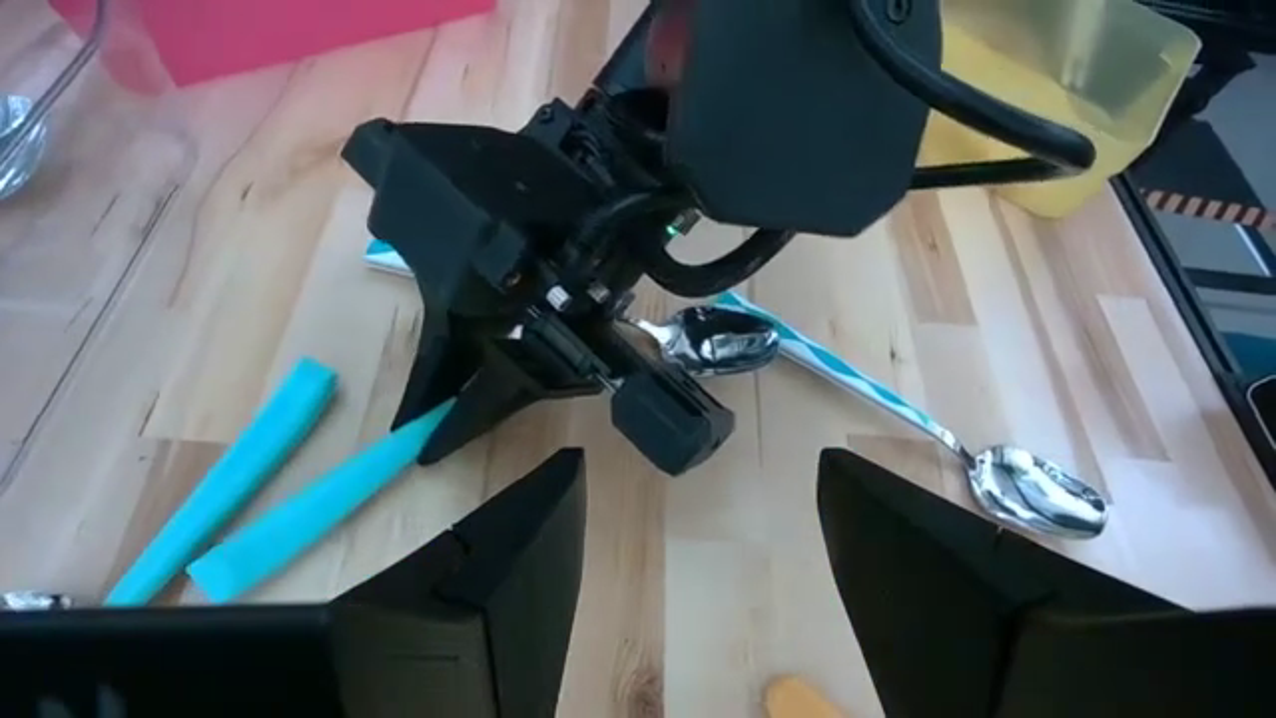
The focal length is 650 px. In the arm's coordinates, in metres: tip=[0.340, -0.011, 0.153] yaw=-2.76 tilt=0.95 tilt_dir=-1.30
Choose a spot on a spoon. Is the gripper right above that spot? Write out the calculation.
Spoon: pixel (720, 342)
Spot straight below the gripper: (605, 653)
Gap right in the picture ~ 0.047 m
Gap up in the picture ~ 0.134 m
Picture right, in the arm's axes = (cos(yaw), sin(yaw)) = (cos(-2.76), sin(-2.76)) = (-0.928, -0.372)
Picture up, in the arm's axes = (-sin(yaw), cos(yaw)) = (0.372, -0.928)
Move = gap right * picture right + gap up * picture up = 0.047 * (-0.928, -0.372) + 0.134 * (0.372, -0.928) = (0.006, -0.142) m
Goal = tip + move = (0.340, -0.011) + (0.006, -0.142) = (0.346, -0.153) m
Distance to move = sqrt(0.006**2 + (-0.142)**2) = 0.142 m
Lined up (within 0.02 m)? 0.142 >= 0.02, so no
